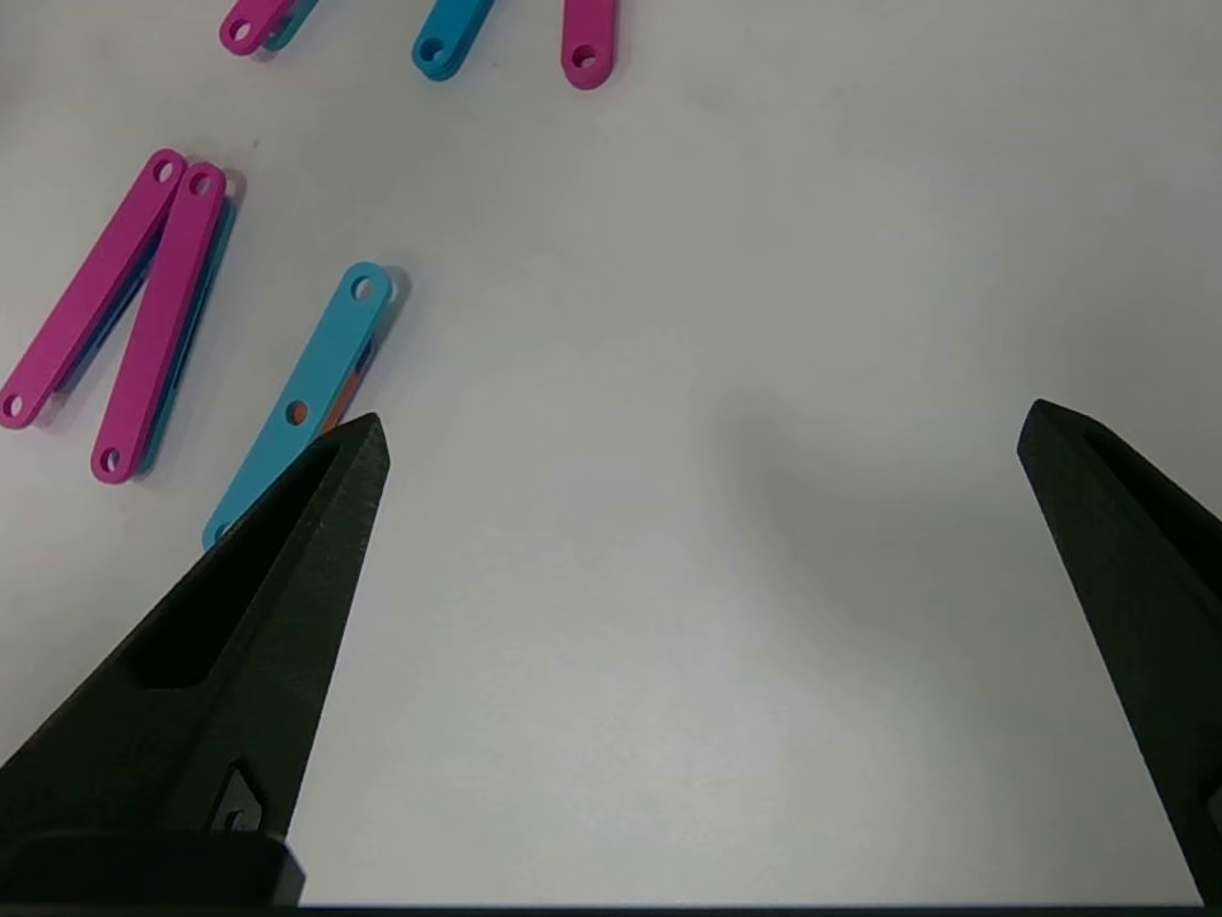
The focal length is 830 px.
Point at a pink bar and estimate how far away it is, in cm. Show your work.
Location: (37, 377)
Edge pixels: (6, 426), (180, 155)
Apparent span = √((180 - 6)² + (426 - 155)²) = 322 px
True span ≈ 12.9 cm
Depth = focal length × true span / apparent span = 830 × 12.9 / 322 = 33.3 cm
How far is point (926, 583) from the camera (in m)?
0.24
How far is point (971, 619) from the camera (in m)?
0.23
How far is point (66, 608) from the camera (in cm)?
32.1
